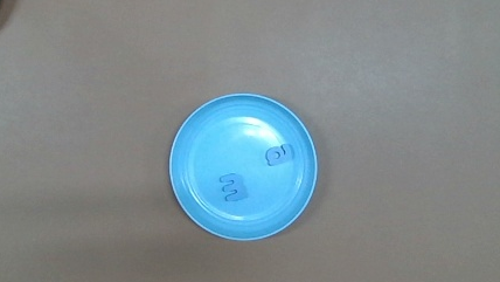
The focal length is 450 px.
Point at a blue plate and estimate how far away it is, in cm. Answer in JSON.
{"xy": [244, 166], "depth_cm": 62.2}
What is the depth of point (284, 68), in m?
0.618
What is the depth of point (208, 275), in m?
0.639
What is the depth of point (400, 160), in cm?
60.6
